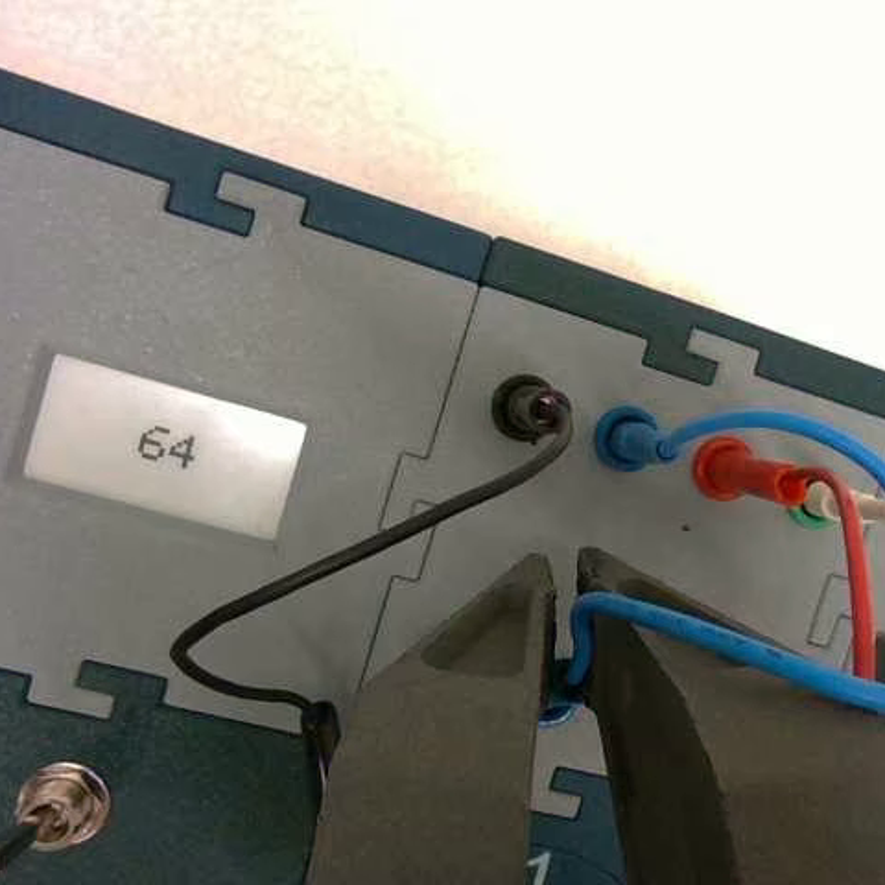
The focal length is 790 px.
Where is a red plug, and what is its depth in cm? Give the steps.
Position in the image: (732, 474)
Opposite edges: (692, 462), (808, 482)
Size in the image = √((808 − 692)² + (482 − 462)²) = 118 px
True size ≈ 2.5 cm
Depth = focal length × true size / size in the image = 790 × 2.5 / 118 = 16.7 cm
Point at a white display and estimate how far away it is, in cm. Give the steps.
Position in the image: (146, 443)
Opposite edges: (39, 414), (290, 485)
Size in the image = √((290 − 39)² + (485 − 414)²) = 261 px
True size ≈ 4.9 cm
Depth = focal length × true size / size in the image = 790 × 4.9 / 261 = 14.8 cm
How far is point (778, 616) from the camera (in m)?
0.178
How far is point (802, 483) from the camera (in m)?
0.154
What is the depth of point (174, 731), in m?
0.159
